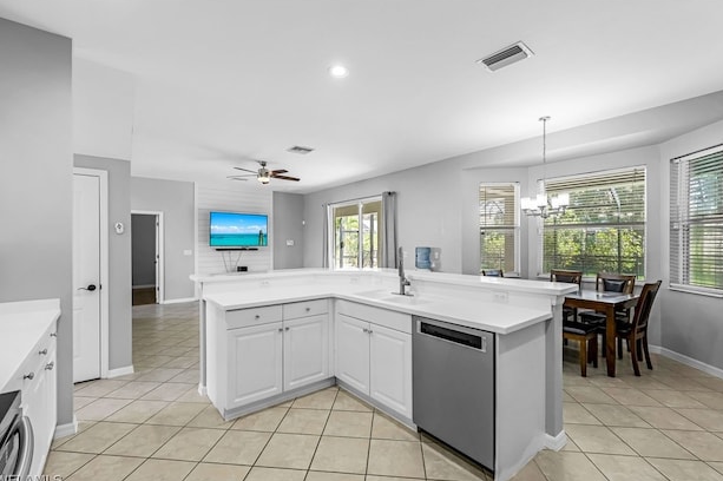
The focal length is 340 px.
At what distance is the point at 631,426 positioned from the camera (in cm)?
257

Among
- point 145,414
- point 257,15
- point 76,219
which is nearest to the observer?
point 257,15

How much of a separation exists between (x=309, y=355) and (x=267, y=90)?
94.1 inches

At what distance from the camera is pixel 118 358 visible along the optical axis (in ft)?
11.4

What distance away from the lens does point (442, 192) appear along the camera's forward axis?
18.9 ft

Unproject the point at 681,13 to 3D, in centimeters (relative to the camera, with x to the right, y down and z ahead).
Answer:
(192, -137, 210)

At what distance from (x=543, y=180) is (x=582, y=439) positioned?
387 cm

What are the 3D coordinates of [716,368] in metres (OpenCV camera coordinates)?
(3.65, 1.32, 3.55)

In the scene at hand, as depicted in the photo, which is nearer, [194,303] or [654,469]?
[654,469]

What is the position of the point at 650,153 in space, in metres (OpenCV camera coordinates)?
(3.66, -1.10, 4.40)

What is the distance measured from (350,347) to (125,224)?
2.65 metres

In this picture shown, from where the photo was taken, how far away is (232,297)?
2874mm

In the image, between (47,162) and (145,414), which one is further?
(145,414)

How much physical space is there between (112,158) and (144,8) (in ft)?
6.77

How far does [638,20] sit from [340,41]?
1864 mm

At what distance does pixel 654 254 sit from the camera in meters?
4.40

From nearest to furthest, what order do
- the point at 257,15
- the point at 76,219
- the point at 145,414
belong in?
1. the point at 257,15
2. the point at 145,414
3. the point at 76,219

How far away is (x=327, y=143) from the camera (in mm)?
4726

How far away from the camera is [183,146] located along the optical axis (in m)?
4.86

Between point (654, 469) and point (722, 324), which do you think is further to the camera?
point (722, 324)

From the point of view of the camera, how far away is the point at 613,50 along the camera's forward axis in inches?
97.5

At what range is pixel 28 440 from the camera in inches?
49.3

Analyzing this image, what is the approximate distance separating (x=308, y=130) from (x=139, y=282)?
340 inches
